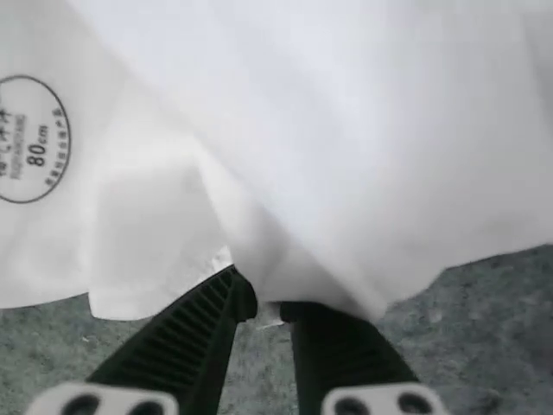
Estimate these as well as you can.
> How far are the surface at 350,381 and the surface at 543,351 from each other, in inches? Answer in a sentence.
Taking depth into account, the surface at 350,381 and the surface at 543,351 are 5.0 inches apart.
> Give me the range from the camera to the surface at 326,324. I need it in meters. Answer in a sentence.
The distance from the camera to the surface at 326,324 is 0.100 meters.
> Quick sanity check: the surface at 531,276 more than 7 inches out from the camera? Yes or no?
no
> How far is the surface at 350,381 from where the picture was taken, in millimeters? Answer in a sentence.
Seen from the camera, the surface at 350,381 lies at a depth of 81 millimeters.
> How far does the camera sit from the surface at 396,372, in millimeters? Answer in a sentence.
The surface at 396,372 has a depth from the camera of 83 millimeters.
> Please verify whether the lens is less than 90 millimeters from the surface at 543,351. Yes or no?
no
